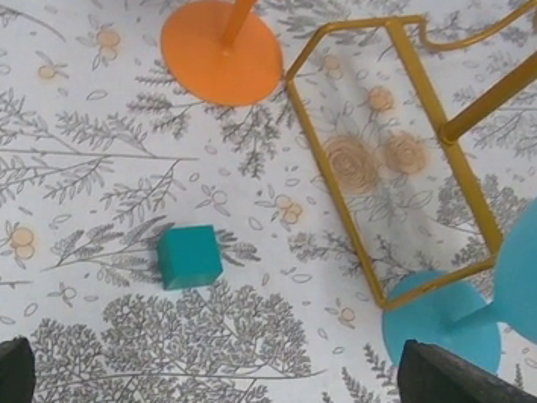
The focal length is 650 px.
Prompt: Looking at the small teal cube, how wide is it?
Response: Looks like 3.1 cm.

Prompt: Quick one: depth of the mat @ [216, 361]?
Response: Approximately 32.9 cm.

